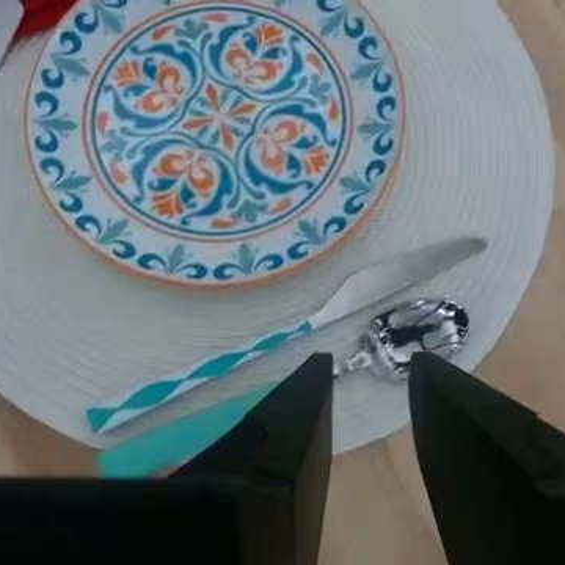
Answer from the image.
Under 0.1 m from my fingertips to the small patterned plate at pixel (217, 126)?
nope

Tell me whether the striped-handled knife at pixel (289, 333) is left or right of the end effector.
left

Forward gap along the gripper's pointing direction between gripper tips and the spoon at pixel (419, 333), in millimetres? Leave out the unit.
150

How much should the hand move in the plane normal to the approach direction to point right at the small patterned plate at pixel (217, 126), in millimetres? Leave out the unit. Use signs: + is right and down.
(-70, -39)

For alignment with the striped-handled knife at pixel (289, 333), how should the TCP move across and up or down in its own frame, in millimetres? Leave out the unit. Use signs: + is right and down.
(-27, 61)

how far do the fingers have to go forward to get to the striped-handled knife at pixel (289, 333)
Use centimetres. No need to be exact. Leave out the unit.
14

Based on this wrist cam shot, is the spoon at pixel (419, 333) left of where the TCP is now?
nope

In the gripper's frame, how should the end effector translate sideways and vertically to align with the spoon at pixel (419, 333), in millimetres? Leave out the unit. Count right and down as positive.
(42, 64)

